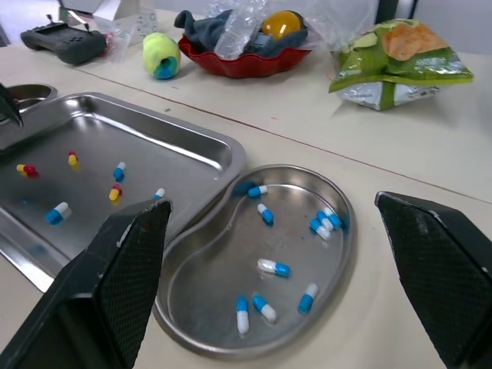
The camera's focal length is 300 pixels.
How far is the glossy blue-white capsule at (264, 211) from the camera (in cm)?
27.4
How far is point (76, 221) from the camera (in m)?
0.27
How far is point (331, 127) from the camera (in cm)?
36.5
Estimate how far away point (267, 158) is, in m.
0.32
